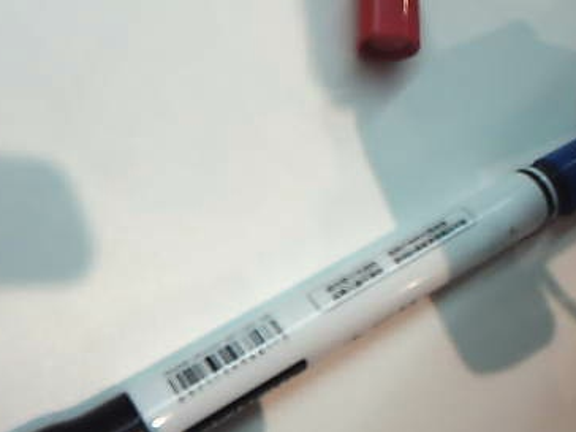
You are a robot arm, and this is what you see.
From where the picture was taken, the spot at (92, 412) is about 13.6 centimetres away.
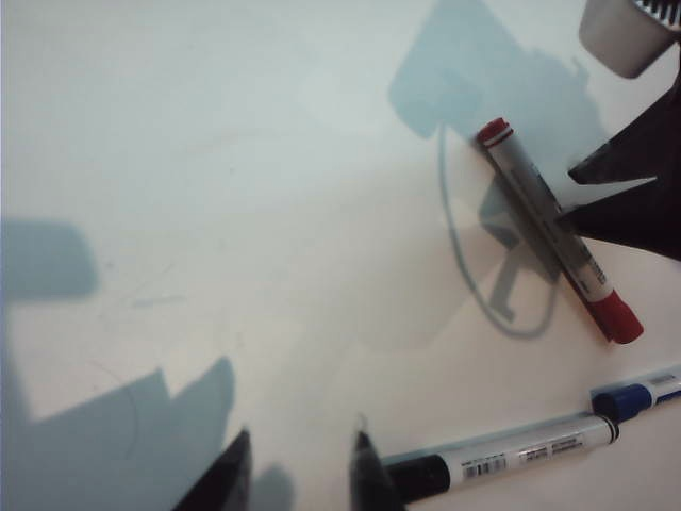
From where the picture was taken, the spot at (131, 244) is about 16.7 centimetres away.
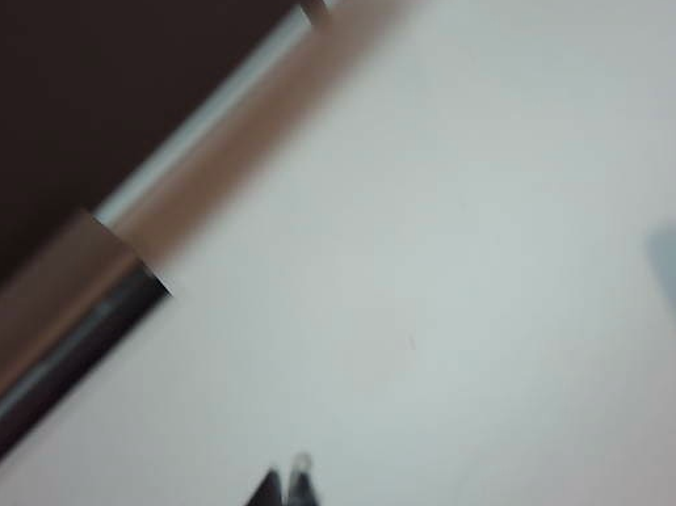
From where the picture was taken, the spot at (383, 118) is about 55.0 centimetres away.
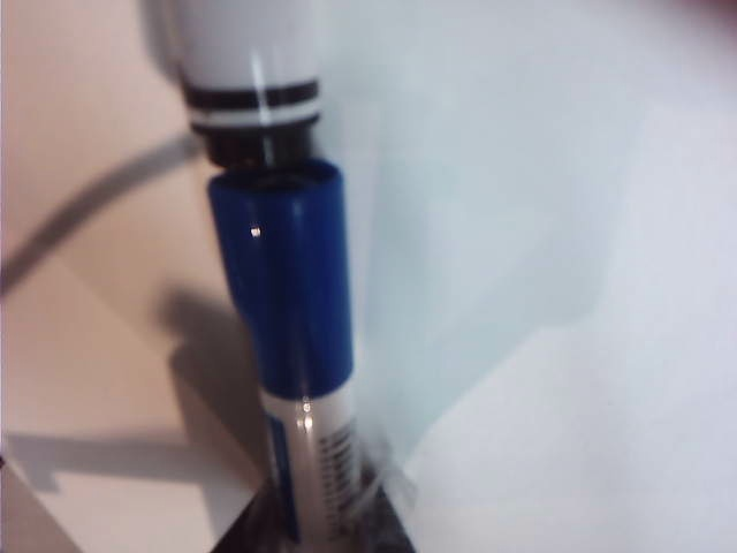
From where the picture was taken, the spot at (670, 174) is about 7.1 centimetres away.
